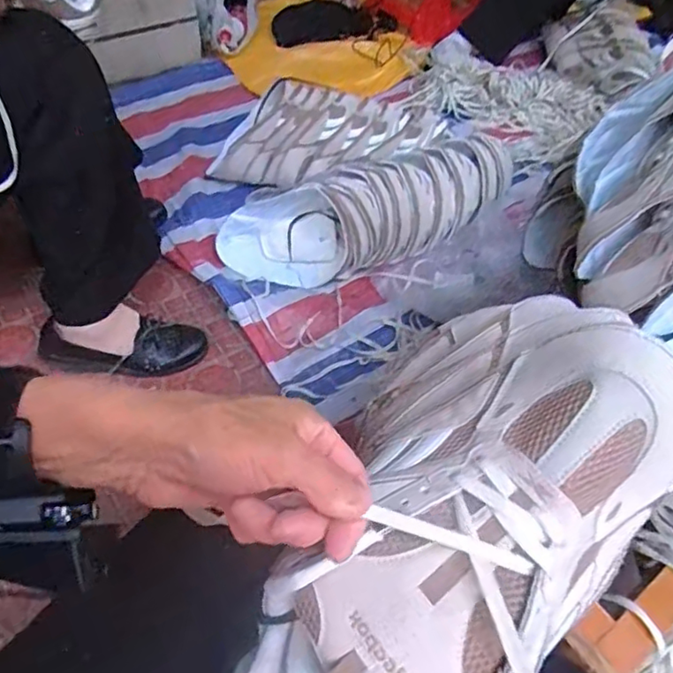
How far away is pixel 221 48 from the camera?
143.7 centimetres

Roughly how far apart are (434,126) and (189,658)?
1032 millimetres

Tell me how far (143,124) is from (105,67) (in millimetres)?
175

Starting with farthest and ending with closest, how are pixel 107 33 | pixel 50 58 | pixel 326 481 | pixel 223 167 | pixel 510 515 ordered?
pixel 107 33 > pixel 223 167 > pixel 50 58 > pixel 510 515 > pixel 326 481

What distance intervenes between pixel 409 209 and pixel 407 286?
0.451ft

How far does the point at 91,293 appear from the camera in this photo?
90.4 cm

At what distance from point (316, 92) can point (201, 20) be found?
0.442 m

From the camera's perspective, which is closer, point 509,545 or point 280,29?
point 509,545

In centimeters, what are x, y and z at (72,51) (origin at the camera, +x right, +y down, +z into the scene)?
(-33.2, -35.9, 73.0)

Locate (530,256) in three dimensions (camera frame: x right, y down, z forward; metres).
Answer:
(0.236, -0.097, 0.705)

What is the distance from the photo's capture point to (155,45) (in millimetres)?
1368

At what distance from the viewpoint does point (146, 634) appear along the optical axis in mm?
420

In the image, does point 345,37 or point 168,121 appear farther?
point 345,37

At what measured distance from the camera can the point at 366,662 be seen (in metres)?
0.264

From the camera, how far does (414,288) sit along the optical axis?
1.059 meters

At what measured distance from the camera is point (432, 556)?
277mm

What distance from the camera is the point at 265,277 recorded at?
109.0 cm

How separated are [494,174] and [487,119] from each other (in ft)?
1.197

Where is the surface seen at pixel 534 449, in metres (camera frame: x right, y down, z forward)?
(0.097, 0.055, 0.285)

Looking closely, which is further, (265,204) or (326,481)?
(265,204)

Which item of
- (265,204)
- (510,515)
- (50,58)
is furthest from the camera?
(265,204)

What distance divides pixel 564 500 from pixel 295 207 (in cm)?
86.7

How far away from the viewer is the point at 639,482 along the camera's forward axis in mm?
286
